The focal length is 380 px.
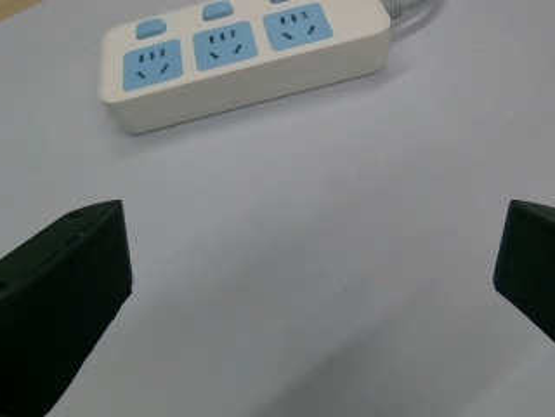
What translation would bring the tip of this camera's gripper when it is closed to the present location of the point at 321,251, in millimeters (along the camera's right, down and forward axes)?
(8, 18, 63)

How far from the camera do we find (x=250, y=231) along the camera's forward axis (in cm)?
18.4

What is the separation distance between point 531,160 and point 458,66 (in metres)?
0.07

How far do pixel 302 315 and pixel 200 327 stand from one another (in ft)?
0.15

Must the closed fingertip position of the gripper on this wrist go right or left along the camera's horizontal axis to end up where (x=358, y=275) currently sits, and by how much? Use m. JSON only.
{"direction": "right", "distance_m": 0.024}

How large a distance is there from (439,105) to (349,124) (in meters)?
0.05

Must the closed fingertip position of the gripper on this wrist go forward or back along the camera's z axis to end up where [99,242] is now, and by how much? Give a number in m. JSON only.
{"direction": "back", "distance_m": 0.032}

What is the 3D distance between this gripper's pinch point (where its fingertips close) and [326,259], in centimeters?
6.5

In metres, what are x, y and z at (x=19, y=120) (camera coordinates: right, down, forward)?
(-0.172, -0.058, 0.253)

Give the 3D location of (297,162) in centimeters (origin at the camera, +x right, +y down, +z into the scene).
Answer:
(1.1, -2.4, 20.0)

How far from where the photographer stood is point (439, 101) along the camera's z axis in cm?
20.5

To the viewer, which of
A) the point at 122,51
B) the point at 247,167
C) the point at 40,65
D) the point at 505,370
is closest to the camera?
the point at 505,370

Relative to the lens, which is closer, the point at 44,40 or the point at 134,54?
the point at 134,54

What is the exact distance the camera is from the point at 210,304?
170 millimetres

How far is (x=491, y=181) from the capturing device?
0.18m

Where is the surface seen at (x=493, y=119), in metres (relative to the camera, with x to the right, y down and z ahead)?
(0.113, -0.047, 0.194)

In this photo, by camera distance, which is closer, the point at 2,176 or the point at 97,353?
the point at 97,353

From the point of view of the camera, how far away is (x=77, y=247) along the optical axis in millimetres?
72

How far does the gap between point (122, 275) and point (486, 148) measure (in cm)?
17.8

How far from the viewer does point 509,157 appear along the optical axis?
182mm

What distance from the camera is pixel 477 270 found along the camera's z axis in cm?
15.9

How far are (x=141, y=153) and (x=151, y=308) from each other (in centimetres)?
9.3

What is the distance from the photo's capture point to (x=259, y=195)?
0.19 m

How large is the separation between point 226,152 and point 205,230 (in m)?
0.05

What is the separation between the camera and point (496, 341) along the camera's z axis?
0.474 ft

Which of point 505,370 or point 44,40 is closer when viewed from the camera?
point 505,370

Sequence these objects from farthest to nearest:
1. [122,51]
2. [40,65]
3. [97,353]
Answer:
1. [40,65]
2. [122,51]
3. [97,353]
